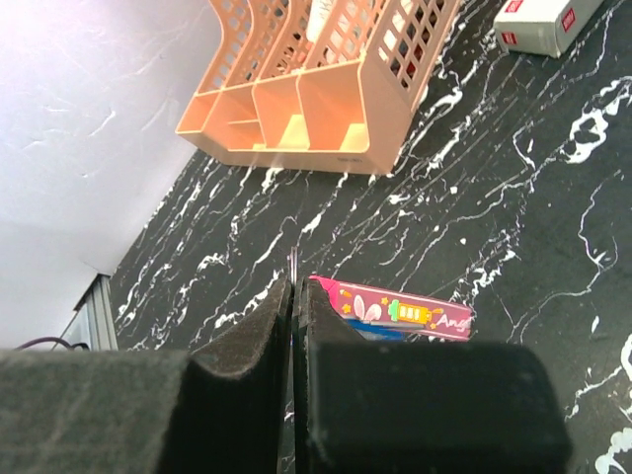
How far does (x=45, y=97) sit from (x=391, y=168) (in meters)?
0.547

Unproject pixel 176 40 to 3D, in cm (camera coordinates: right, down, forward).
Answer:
(-23.1, -32.8, 63.2)

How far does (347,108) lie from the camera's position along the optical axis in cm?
41.0

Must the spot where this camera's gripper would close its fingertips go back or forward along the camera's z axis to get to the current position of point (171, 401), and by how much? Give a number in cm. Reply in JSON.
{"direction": "back", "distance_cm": 11.4}

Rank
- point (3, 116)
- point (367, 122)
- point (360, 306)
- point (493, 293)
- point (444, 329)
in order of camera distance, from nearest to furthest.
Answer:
point (360, 306) → point (444, 329) → point (493, 293) → point (367, 122) → point (3, 116)

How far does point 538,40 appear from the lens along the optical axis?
1.014ft

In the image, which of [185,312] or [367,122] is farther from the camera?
[185,312]

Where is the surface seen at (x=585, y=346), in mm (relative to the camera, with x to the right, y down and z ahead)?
(158, 62, 226)

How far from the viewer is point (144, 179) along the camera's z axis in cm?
71.0

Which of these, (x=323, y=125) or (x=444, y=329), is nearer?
(x=444, y=329)

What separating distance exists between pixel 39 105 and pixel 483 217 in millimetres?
648

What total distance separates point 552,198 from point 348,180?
198 millimetres

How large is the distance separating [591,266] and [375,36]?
9.72 inches

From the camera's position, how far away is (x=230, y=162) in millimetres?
576

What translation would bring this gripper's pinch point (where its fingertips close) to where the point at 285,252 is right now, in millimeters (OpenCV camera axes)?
(-26, -4, 283)

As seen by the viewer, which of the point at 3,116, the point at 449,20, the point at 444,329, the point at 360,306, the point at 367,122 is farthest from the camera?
the point at 3,116

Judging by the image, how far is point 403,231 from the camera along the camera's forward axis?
0.342 metres

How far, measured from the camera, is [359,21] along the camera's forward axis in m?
0.429

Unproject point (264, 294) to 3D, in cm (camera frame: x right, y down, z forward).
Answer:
(-5.8, 5.9, 42.8)

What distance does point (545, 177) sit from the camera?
280 mm

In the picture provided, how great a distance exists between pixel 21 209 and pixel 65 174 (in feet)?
0.303

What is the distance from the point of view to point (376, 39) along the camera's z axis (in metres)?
0.337

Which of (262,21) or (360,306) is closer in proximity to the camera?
(360,306)

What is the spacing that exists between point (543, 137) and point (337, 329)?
27.9 centimetres

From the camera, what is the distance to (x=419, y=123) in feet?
1.247

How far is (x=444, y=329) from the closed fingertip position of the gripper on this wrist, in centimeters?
9.6

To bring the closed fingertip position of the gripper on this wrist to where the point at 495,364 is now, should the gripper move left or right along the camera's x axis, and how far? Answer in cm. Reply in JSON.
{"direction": "right", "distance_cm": 2.3}
